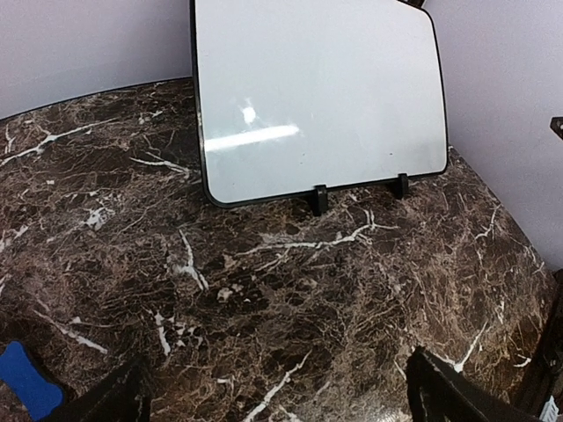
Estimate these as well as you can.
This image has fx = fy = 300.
Operator: Give me the depth of point (149, 338).
Robot: The depth is 23.3cm.
Operator: Give me the depth of point (176, 227).
Robot: The depth is 30.6cm.
Operator: Give me the depth of point (228, 46).
Robot: The depth is 28.6cm.
Operator: Give me the depth of point (55, 40).
Robot: The depth is 31.2cm.
Operator: Give me the depth of point (382, 62).
Robot: The depth is 37.4cm.
